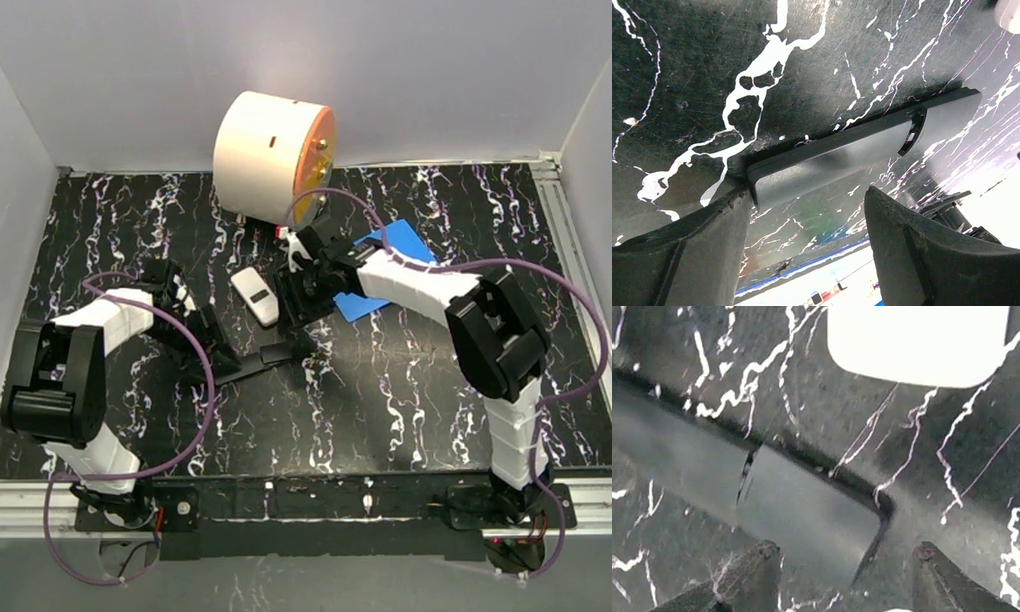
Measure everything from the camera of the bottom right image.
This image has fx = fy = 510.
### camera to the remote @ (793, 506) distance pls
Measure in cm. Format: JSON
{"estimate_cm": 19.5}

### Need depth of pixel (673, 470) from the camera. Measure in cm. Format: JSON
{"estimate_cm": 22.6}

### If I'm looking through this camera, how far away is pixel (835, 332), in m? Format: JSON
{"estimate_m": 0.161}

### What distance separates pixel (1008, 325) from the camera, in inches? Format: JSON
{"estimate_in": 5.8}

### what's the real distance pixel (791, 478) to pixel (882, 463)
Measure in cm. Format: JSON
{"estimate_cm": 3.5}

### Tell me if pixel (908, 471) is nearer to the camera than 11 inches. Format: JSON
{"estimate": true}

